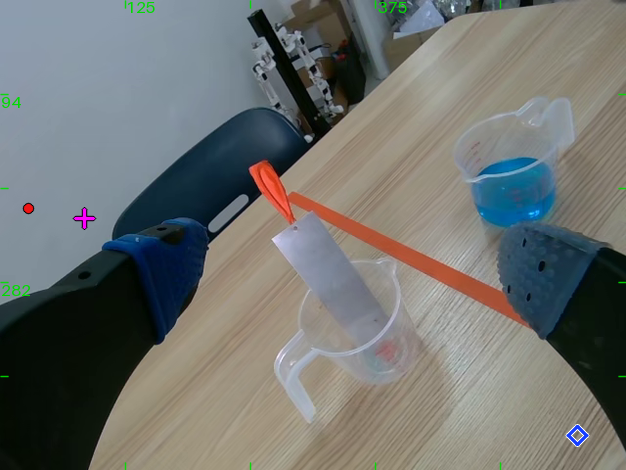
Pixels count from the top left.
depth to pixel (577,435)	26cm
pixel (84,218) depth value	104cm
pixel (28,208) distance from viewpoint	92cm
